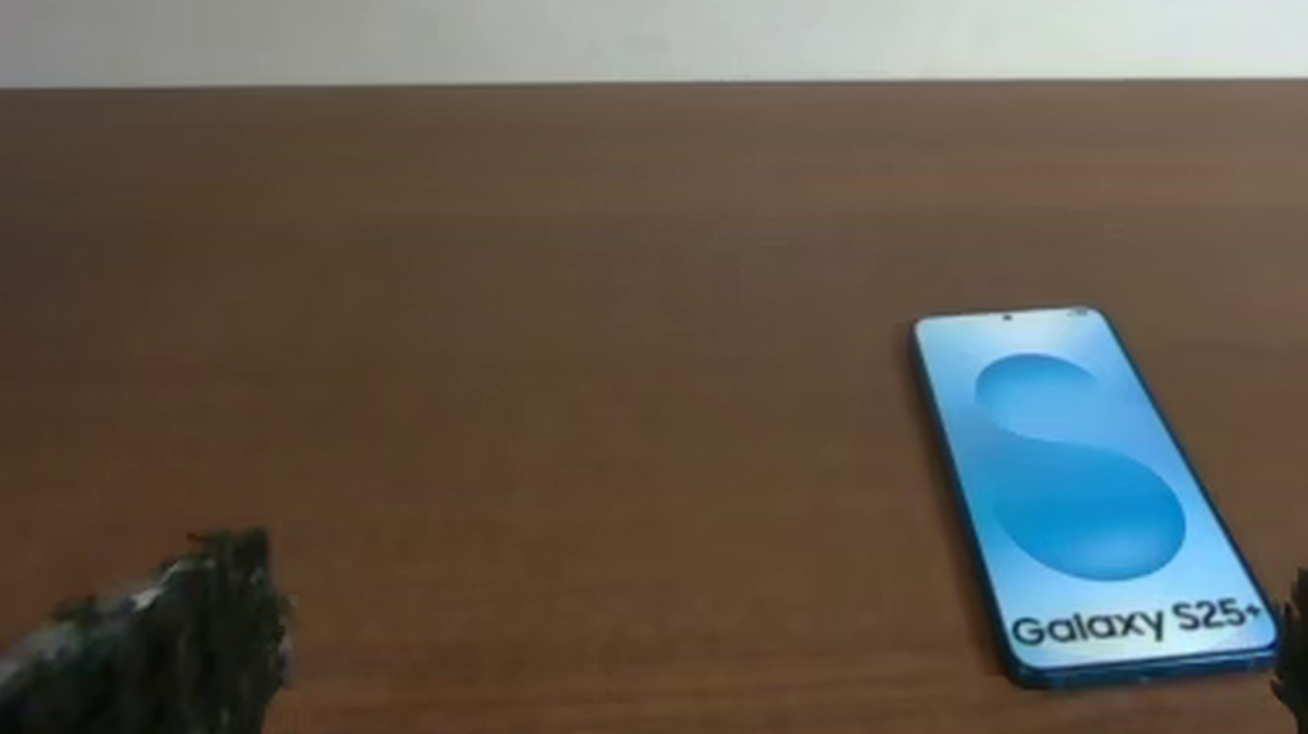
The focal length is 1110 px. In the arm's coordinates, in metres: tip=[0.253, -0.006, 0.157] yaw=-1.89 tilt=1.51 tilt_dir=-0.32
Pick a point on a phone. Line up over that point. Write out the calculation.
Phone: pixel (1126, 596)
Going straight down, the gripper lands: below the picture
Error right in the picture ≈ 0.090 m
Error up in the picture ≈ 0.149 m
Picture right, in the arm's axes = (cos(yaw), sin(yaw)) = (cos(-1.89), sin(-1.89)) = (-0.314, -0.949)
Picture up, in the arm's axes = (-sin(yaw), cos(yaw)) = (0.949, -0.314)
Move = error right × picture right + error up × picture up = 0.090 × (-0.314, -0.949) + 0.149 × (0.949, -0.314) = (0.113, -0.132) m
Goal = tip + move = (0.253, -0.006) + (0.113, -0.132) = (0.366, -0.138) m
Length of the move = √(0.113² + (-0.132)²) = 0.174 m
Lined up to begin with (within 0.02 m)? 0.174 ≥ 0.02, so no
